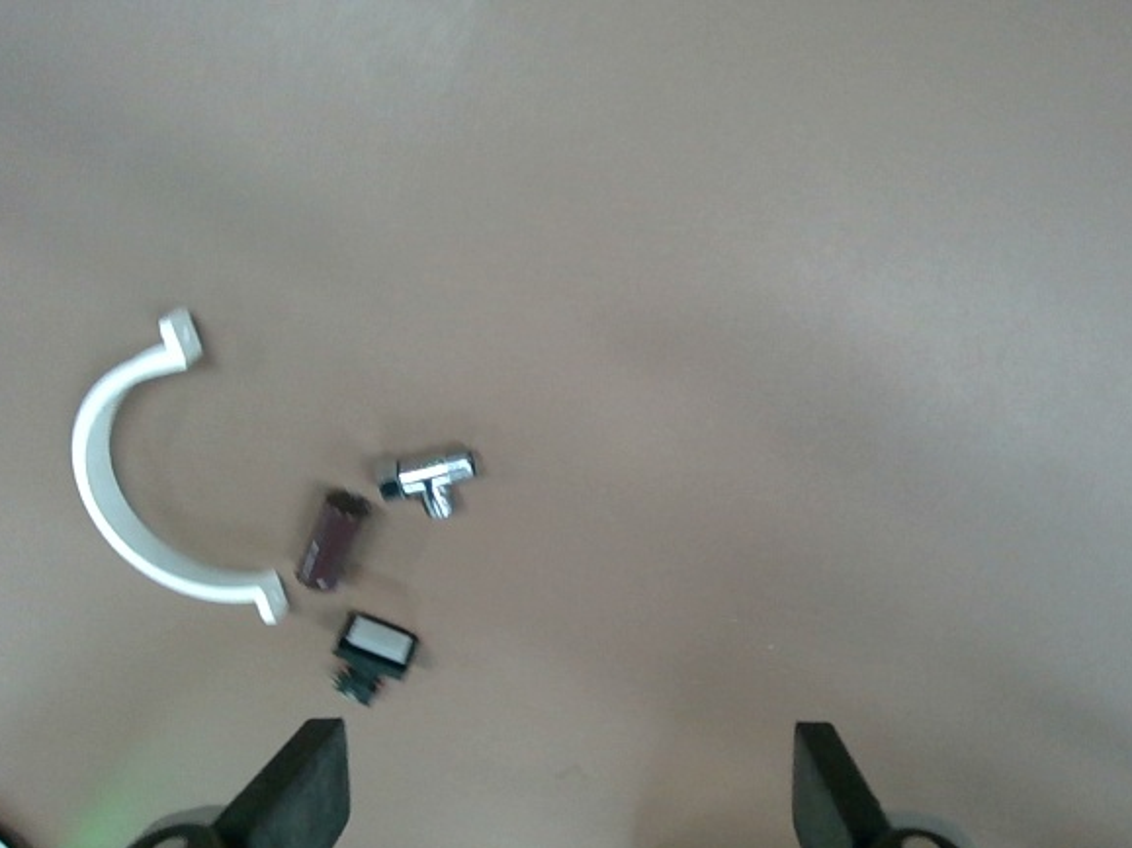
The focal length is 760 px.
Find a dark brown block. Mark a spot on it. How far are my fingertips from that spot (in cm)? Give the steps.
Where the fingertips would meet: pixel (570, 763), depth ≈ 16.4 cm
Dark brown block: pixel (335, 538), depth ≈ 47.0 cm
Forward = object depth - fingertip depth = 47.0 - 16.4 = 30.6 cm
Right of the fingertips ≈ -16.6 cm
Down from the fingertips ≈ -2.4 cm
Total distance = √(forward² + right² + down²) = √(30.6² + (-16.6)² + (-2.4)²) = 34.9 cm
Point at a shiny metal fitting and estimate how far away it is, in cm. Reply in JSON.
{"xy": [435, 475], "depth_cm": 46.5}
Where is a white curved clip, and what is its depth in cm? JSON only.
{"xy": [98, 479], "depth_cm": 46.2}
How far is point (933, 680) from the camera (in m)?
0.56
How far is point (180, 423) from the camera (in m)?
0.47
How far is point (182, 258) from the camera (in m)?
0.43
